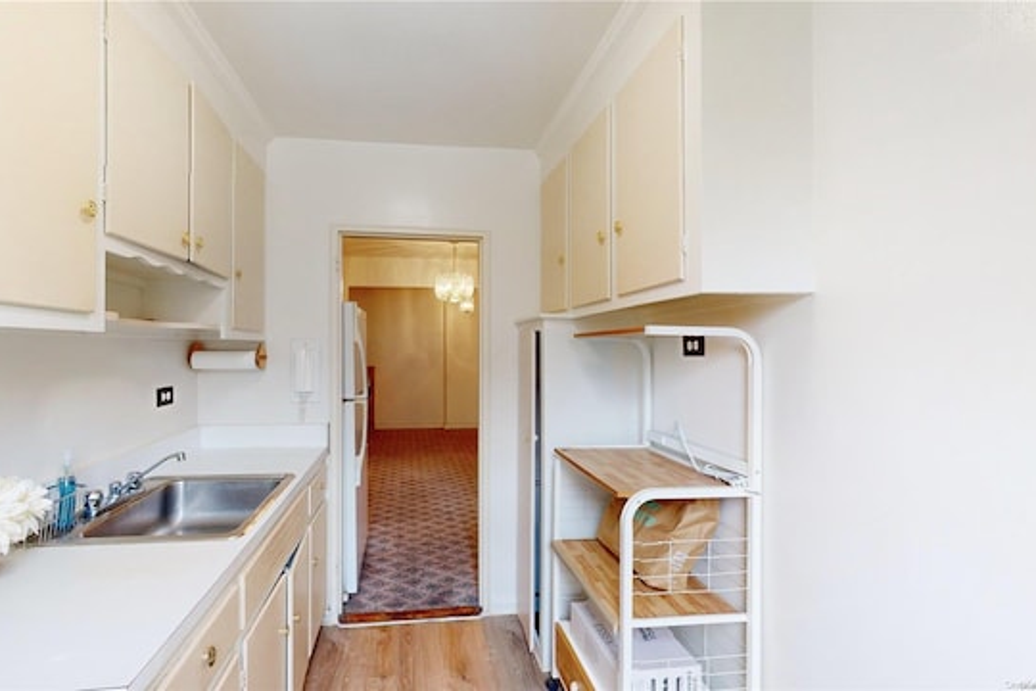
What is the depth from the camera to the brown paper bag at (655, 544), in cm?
144.8
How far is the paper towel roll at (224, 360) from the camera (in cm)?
227.0
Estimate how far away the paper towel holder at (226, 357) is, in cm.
231.6
